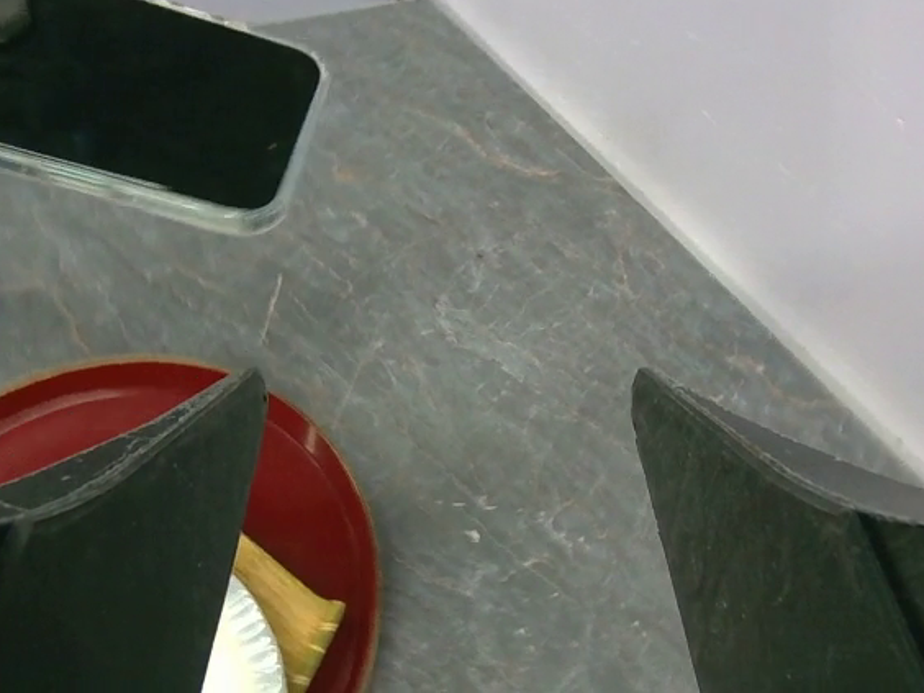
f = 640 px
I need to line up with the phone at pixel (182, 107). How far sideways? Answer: left: 82mm
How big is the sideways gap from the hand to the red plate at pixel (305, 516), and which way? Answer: left: 94mm
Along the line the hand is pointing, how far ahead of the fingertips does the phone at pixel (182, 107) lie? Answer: 92mm
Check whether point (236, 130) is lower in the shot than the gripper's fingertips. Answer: no
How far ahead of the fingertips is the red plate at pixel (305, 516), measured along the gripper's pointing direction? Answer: 80mm
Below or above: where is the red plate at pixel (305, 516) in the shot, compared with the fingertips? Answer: below
